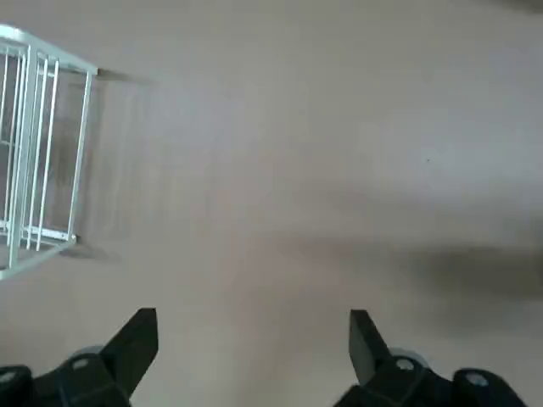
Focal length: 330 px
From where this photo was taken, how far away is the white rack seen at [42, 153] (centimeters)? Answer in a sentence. It's about 57.2 centimetres away.
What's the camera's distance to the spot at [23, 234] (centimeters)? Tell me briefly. Around 58.4 centimetres.
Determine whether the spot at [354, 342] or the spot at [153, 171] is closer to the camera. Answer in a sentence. It looks like the spot at [354, 342] is nearer.
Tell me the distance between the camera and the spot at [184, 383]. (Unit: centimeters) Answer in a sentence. That's 64.9 centimetres.
